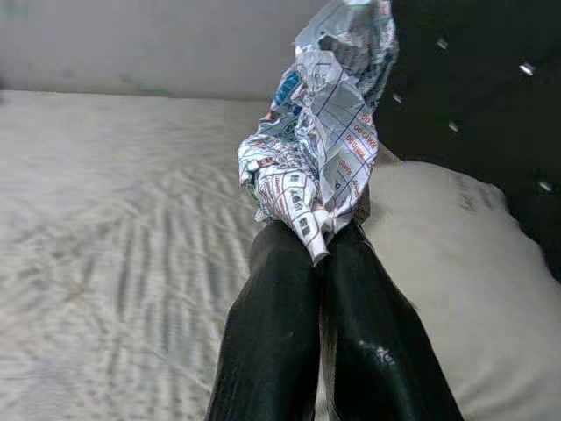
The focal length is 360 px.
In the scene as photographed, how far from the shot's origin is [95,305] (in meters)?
0.53

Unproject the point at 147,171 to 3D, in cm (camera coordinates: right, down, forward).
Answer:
(-32.6, -9.1, 86.5)

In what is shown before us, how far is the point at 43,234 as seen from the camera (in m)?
0.64

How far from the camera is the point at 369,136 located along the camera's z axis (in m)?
0.09

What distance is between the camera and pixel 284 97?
4.69 inches

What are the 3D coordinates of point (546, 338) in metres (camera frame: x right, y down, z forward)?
(0.302, 0.147, 0.403)

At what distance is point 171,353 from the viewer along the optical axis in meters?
0.48

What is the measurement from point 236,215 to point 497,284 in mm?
494

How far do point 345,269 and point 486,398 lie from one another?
420mm

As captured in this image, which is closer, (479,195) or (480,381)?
(480,381)

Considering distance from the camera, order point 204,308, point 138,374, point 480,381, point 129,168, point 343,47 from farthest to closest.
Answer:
point 129,168, point 204,308, point 138,374, point 480,381, point 343,47

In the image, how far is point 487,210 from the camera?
1.962 ft

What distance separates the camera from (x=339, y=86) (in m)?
0.10

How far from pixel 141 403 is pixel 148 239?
0.31 m

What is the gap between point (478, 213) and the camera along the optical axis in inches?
22.85

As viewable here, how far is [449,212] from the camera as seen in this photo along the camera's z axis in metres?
0.57

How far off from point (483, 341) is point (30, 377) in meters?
0.54

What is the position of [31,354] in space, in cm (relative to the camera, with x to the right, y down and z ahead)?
(-32.5, 19.0, 46.2)

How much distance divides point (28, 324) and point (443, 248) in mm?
595

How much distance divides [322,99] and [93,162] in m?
0.91

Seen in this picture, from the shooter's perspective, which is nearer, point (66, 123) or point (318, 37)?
point (318, 37)

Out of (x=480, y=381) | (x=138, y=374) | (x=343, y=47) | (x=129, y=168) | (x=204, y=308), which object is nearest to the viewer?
(x=343, y=47)

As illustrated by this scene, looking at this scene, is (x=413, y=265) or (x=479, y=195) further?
(x=479, y=195)
